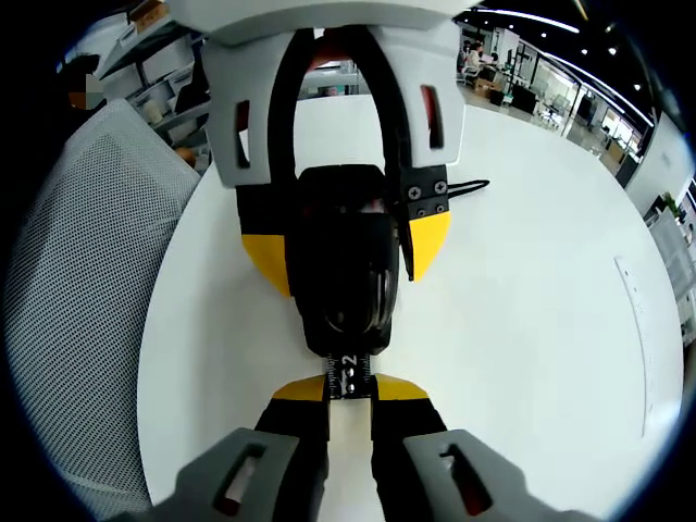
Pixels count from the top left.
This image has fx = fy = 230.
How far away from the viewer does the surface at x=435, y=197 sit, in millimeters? around 99 mm
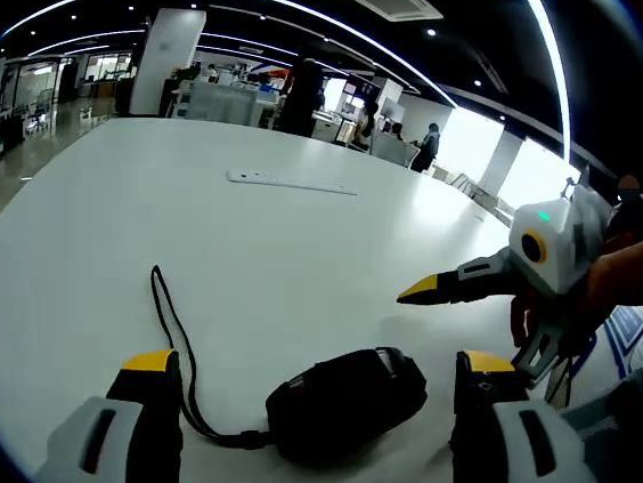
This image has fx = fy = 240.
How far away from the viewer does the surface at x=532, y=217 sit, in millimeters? around 124 mm
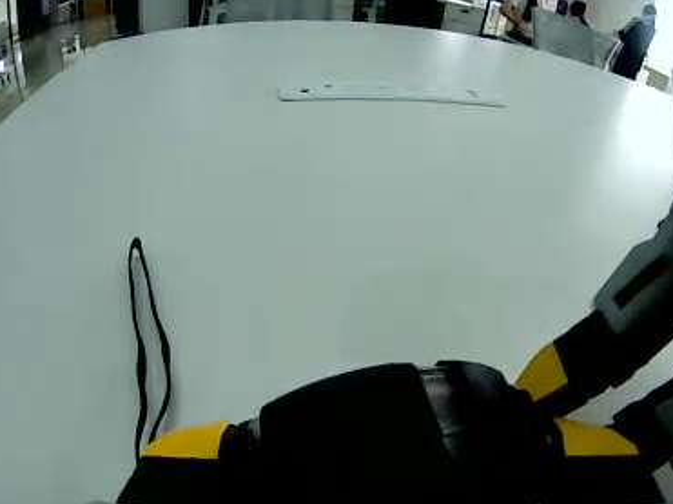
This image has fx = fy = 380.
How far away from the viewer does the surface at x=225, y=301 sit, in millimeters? around 195 mm
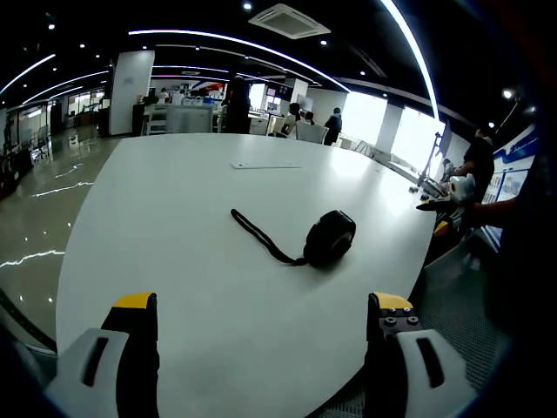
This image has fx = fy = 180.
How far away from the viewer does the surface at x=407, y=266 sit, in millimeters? around 332 mm
